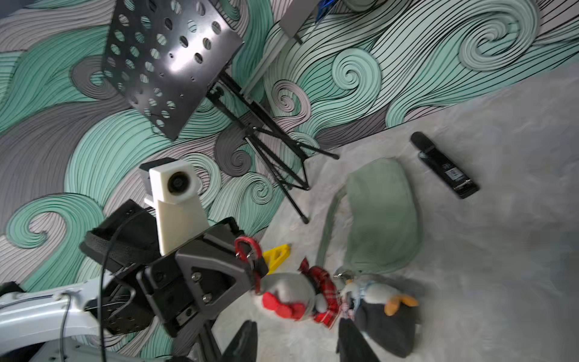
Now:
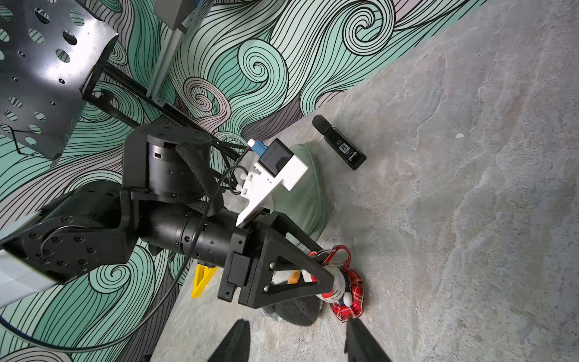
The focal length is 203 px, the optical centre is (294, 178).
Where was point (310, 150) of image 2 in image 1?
[402, 167]
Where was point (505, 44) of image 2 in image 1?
out of view
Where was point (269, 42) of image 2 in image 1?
[369, 51]
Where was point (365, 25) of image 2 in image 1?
[491, 38]
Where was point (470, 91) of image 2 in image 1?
out of view
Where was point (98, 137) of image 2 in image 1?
[201, 125]
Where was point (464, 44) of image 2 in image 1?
out of view
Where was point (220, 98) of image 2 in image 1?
[304, 101]
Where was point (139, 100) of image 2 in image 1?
[233, 96]
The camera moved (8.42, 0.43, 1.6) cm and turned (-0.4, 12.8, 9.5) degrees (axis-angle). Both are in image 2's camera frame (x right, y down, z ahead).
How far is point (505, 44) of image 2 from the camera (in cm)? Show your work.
Match in image 1: out of view, so can't triangulate
Depth ≈ 26.7 cm
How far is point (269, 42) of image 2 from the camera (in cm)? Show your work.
Match in image 1: (369, 51)
Lens distortion: small, but non-square pixels can throw off triangulation
Depth ≈ 53.3 cm
